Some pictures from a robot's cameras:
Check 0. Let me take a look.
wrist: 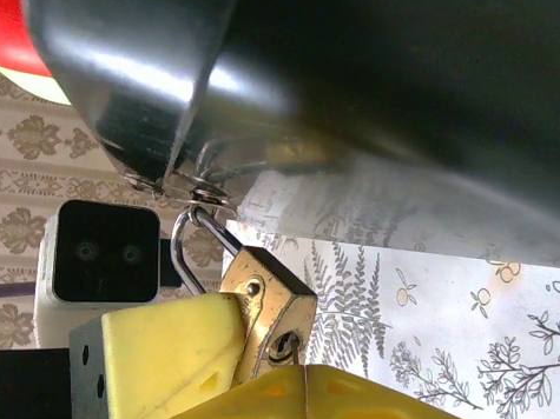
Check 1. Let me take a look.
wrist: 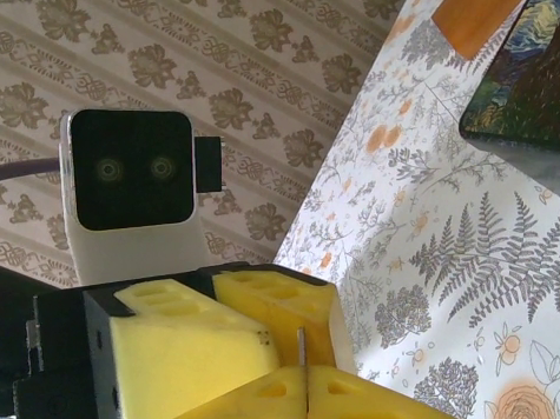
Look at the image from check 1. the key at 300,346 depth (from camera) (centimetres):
9.7
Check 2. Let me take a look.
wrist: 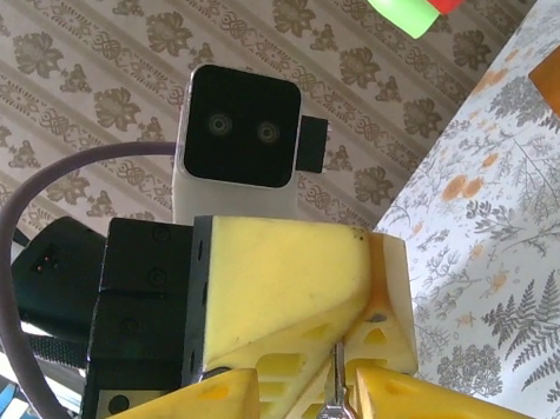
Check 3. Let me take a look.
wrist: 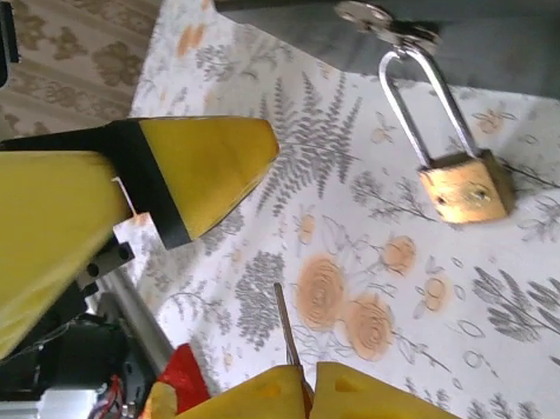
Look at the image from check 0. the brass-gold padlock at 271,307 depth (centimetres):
10.6
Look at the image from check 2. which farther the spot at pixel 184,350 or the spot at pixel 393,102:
spot at pixel 393,102
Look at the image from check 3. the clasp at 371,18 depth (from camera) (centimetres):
14.4
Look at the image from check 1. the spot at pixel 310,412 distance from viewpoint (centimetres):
7.1
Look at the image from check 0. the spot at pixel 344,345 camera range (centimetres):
25.3
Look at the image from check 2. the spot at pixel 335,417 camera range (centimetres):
8.9
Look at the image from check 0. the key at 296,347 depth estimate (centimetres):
11.1
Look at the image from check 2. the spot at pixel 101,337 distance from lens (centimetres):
14.0
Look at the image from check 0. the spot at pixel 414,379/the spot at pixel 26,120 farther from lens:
spot at pixel 26,120
